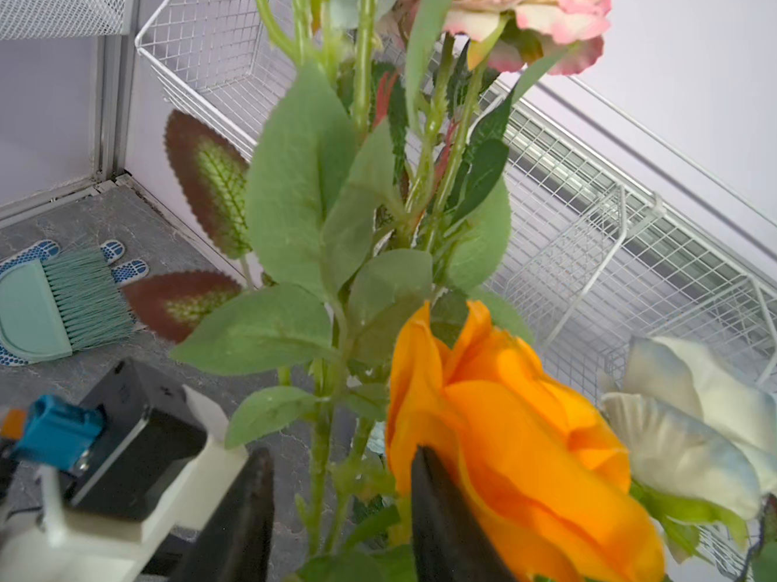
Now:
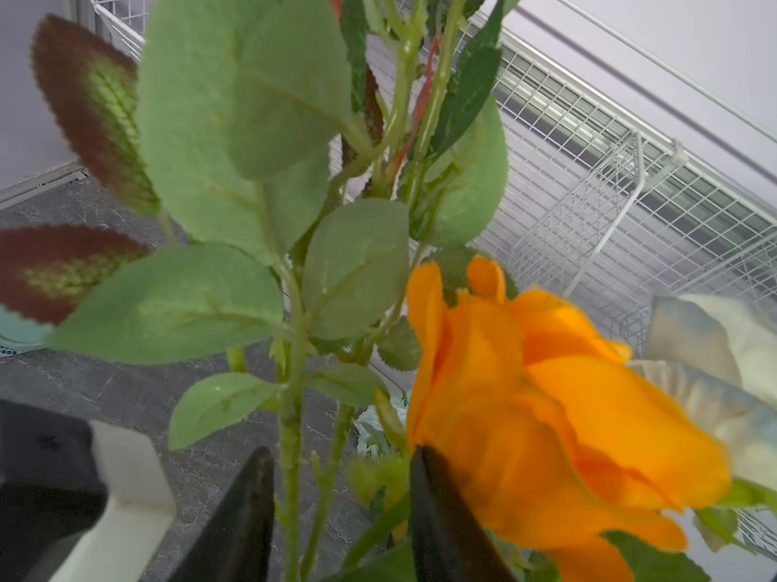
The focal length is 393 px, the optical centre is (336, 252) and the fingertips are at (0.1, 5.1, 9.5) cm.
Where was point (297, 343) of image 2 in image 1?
[339, 364]
